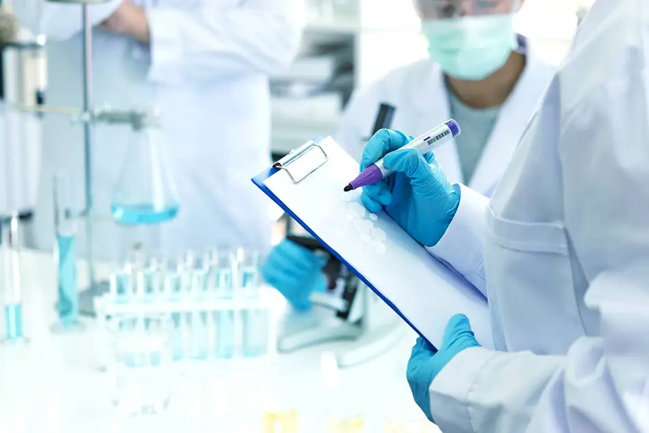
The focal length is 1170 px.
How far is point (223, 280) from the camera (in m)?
1.435
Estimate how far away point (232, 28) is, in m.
1.891
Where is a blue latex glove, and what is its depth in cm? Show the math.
Location: (410, 188)
Opposite edges: (373, 136), (443, 234)
Size in the image = √((443 - 373)² + (234 - 136)²) = 120 px
Actual size ≈ 12.8 cm
Depth = focal length · actual size / size in the image = 1170 · 12.8 / 120 = 124.8 cm
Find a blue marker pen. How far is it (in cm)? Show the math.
Location: (417, 143)
Opposite edges: (344, 190), (458, 124)
Size in the image = √((458 - 344)² + (190 - 124)²) = 132 px
Actual size ≈ 13.6 cm
Depth = focal length · actual size / size in the image = 1170 · 13.6 / 132 = 120.5 cm
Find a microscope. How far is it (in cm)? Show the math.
Location: (346, 304)
Opposite edges: (339, 366), (382, 104)
Size in the image = √((382 - 339)² + (366 - 104)²) = 266 px
Actual size ≈ 35.3 cm
Depth = focal length · actual size / size in the image = 1170 · 35.3 / 266 = 155.3 cm
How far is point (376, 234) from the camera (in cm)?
119.3
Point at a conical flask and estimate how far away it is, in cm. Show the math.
Location: (145, 178)
Opposite edges: (142, 225), (147, 113)
Size in the image = √((147 - 142)² + (225 - 113)²) = 112 px
Actual size ≈ 15.6 cm
Depth = focal length · actual size / size in the image = 1170 · 15.6 / 112 = 163.0 cm
